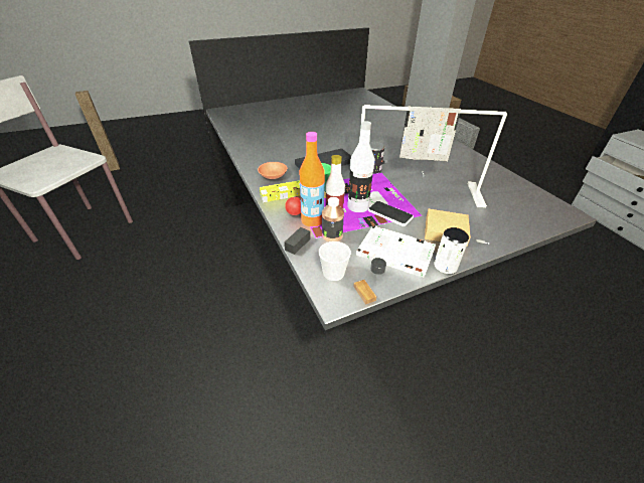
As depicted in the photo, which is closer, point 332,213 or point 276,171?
point 332,213

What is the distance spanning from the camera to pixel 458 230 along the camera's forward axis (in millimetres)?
912

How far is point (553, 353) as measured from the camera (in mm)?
1530

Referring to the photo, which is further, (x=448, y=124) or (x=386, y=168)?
(x=386, y=168)

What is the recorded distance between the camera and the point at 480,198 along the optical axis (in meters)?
1.23

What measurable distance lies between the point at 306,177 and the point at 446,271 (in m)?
0.48

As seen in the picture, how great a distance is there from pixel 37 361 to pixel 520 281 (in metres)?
2.39

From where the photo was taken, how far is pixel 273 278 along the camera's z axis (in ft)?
6.12

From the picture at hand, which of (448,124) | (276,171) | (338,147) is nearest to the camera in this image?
(448,124)

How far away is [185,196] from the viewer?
2.47 m

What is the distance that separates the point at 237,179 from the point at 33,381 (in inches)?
57.71

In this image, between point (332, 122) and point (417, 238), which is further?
point (332, 122)

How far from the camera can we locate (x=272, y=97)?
203.9cm

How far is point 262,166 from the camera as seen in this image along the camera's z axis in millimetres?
1370

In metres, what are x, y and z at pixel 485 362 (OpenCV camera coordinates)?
(0.721, 0.535, 1.494)

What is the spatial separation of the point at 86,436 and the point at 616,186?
2.99 meters

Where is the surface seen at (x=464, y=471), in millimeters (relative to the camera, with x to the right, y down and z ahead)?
(496, 802, 1181)

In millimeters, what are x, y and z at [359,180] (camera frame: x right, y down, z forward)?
(122, -197, 1098)

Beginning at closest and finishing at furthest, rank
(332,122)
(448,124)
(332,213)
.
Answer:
1. (332,213)
2. (448,124)
3. (332,122)

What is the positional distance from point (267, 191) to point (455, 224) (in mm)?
645

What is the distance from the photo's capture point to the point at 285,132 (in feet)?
5.54

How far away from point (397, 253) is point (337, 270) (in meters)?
0.21

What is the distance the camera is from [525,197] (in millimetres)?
1260
